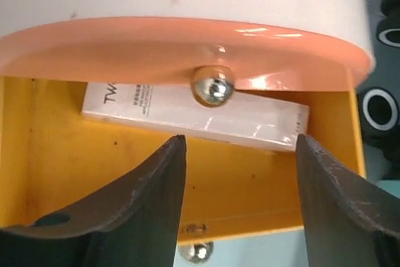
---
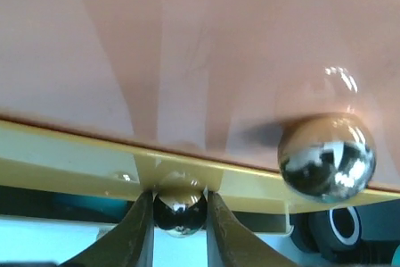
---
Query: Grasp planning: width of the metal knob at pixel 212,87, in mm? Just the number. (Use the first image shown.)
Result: 22
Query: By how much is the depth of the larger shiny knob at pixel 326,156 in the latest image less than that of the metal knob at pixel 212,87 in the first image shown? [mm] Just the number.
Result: 115
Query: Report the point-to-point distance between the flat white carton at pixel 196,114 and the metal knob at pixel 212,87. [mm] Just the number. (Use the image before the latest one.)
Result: 86
